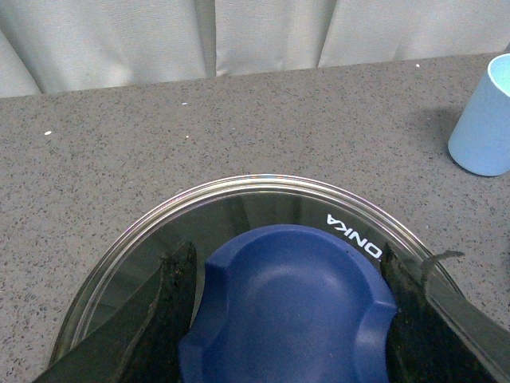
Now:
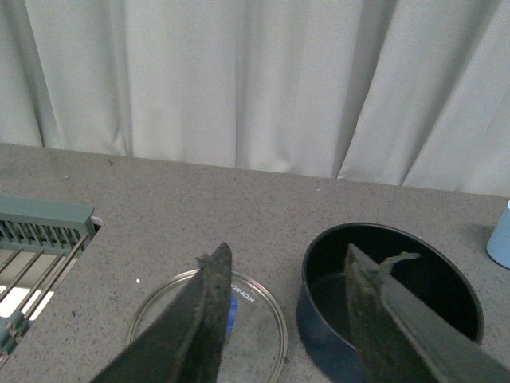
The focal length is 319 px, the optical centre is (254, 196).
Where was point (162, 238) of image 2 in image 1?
out of view
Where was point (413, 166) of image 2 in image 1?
[330, 30]
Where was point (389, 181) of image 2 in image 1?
[298, 64]
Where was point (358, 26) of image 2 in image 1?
out of view
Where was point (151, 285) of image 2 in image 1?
out of view
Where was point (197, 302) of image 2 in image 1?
on the gripper
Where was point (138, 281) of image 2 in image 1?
out of view
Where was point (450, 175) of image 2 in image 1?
[386, 36]
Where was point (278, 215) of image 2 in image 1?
[112, 170]
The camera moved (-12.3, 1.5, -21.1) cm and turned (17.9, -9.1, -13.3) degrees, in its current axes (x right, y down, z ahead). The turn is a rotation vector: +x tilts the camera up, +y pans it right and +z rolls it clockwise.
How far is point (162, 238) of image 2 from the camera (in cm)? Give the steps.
Same point in image 1: out of view, so can't triangulate
Depth ~ 45.4 cm
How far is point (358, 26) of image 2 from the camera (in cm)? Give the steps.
Same point in image 1: out of view, so can't triangulate
Depth ~ 44.4 cm
